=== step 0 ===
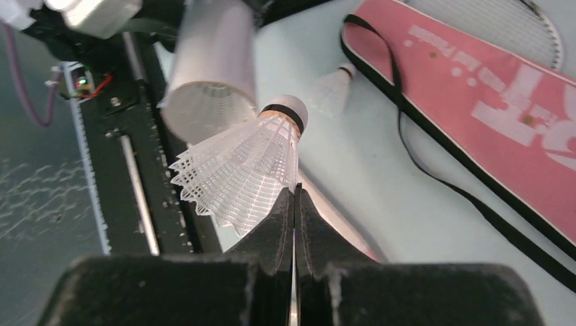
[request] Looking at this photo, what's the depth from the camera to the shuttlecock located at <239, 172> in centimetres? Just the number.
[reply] 16.8
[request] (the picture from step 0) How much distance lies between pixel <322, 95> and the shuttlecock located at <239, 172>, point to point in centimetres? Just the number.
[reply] 33.8
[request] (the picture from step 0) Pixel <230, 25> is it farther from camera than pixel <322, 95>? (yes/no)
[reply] no
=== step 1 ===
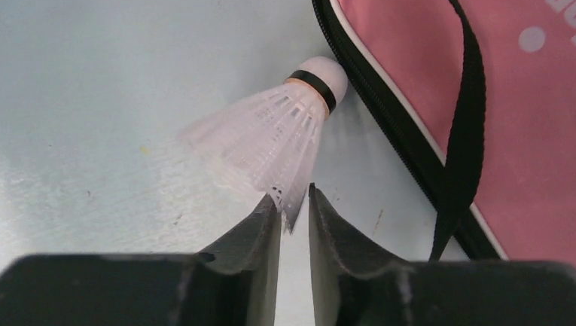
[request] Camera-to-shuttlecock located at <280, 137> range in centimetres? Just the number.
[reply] 14.2
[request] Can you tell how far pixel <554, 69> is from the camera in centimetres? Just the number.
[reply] 13.3
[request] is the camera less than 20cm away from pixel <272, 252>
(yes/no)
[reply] yes
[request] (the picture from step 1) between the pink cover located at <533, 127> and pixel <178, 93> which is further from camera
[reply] pixel <178, 93>
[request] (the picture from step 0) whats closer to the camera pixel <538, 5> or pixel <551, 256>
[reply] pixel <551, 256>
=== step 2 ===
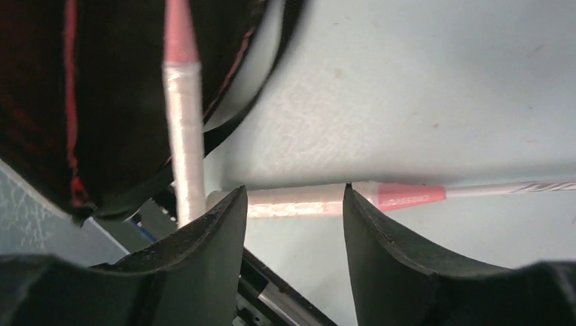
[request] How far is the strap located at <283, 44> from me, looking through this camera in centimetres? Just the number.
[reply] 23.8
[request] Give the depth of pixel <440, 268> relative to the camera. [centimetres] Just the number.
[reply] 6.3
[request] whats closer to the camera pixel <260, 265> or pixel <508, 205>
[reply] pixel <508, 205>
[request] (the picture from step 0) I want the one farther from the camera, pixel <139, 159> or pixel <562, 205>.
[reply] pixel <139, 159>
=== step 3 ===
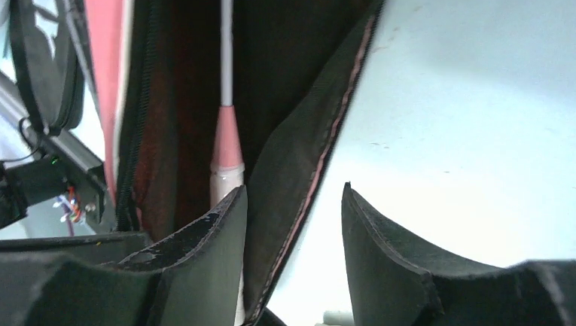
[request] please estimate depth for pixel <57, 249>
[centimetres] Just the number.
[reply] 15.8
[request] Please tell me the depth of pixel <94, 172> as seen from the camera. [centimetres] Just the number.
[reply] 47.0
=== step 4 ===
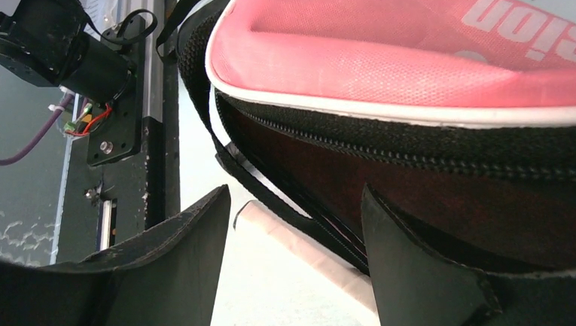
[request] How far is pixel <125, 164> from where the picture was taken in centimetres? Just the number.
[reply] 35.6
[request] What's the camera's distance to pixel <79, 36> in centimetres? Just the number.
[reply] 33.0
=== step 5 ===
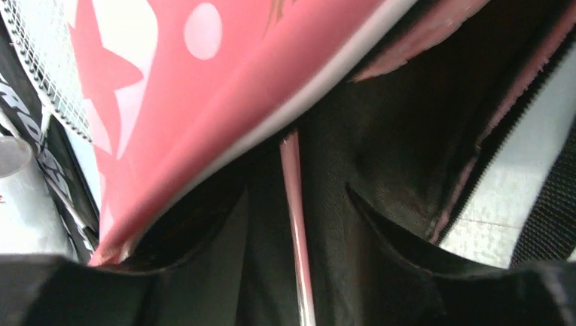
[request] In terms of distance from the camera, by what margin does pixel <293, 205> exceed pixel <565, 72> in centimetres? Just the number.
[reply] 10.0
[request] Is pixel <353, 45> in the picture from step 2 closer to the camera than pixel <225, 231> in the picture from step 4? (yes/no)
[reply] no
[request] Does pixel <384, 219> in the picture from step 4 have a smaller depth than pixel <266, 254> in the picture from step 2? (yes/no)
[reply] yes
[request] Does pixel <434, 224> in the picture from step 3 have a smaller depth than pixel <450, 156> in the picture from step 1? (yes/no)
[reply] no
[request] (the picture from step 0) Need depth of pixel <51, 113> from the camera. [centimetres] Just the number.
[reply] 55.8
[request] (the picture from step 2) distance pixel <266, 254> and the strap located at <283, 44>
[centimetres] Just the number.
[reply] 20.9
